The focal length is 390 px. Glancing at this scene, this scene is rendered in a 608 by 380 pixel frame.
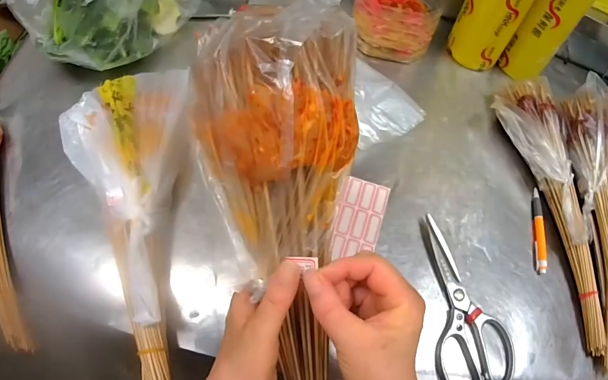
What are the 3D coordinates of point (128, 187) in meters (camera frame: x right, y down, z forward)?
(-0.194, -0.005, 0.405)

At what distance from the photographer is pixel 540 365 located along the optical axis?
382 mm

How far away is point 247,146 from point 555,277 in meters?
0.44

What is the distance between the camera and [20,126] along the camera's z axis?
0.50 m

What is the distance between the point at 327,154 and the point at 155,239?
243 millimetres

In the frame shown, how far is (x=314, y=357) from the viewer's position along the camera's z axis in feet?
1.00

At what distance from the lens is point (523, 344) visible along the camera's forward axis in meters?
0.39

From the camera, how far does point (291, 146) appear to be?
0.748 ft

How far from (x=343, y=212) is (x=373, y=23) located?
28.5 cm

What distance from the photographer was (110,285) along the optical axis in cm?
40.1

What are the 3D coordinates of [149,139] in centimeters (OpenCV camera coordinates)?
(-18.1, -6.1, 43.3)

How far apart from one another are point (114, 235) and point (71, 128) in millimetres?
167

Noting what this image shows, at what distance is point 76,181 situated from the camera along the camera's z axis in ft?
1.52

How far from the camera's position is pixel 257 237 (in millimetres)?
263

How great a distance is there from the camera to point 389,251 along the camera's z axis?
44.3 cm

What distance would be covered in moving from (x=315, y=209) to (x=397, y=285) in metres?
0.08

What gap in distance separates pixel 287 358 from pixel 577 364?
38.3cm

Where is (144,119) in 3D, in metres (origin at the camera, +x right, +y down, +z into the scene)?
(-0.193, -0.087, 0.443)

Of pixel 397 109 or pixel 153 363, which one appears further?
pixel 397 109
